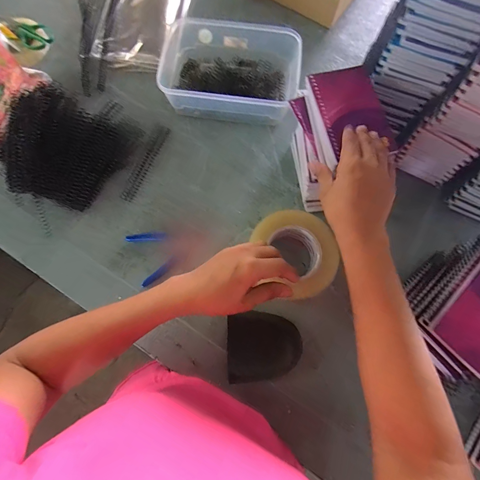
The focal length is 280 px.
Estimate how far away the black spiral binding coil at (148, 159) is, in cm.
49.0
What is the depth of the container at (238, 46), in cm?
50.5
